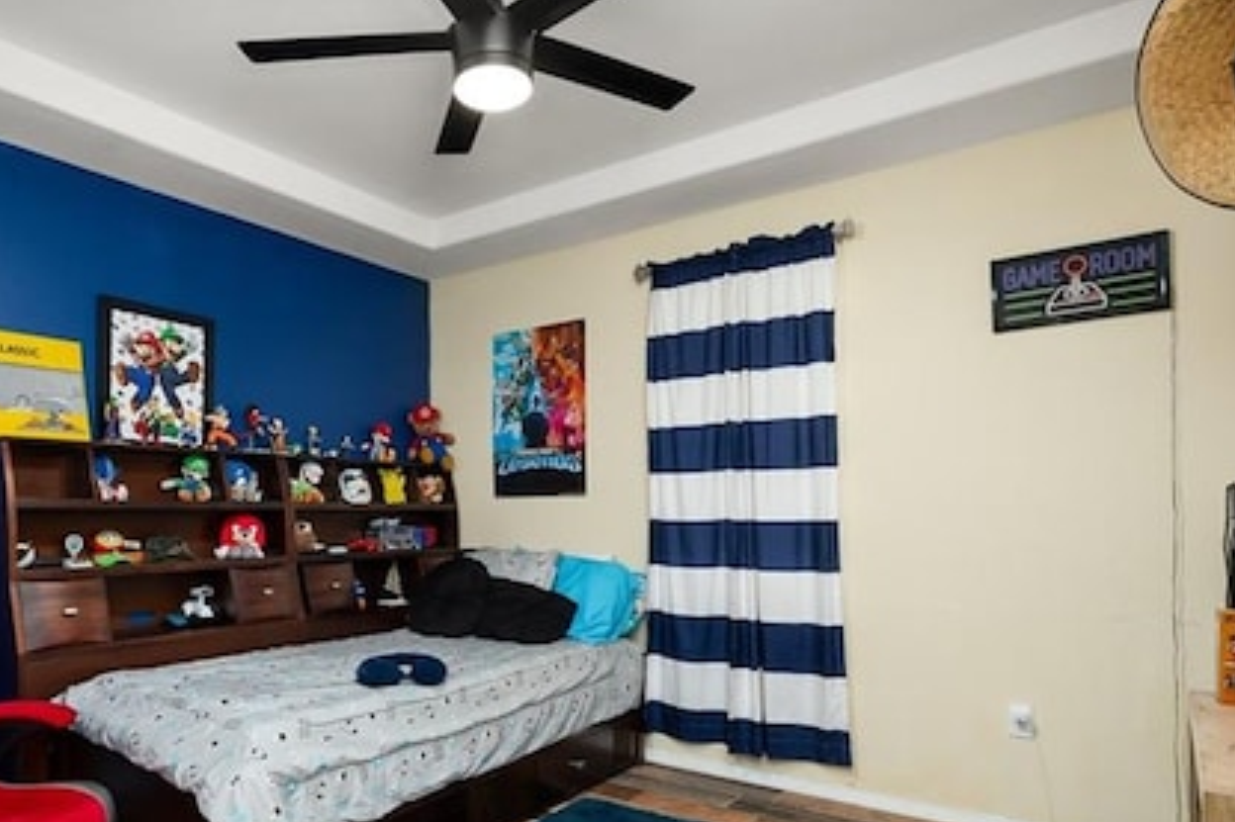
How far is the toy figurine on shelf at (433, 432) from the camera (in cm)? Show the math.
Opposite edges: (427, 401), (434, 467)
Physical size: about 37.1 cm
Size in the image = sqrt((434 - 427)^2 + (467 - 401)^2) = 66 px
Focal length: about 780 px
Distance from the camera = focal length * physical size / size in the image = 780 * 37.1 / 66 = 438.5 cm
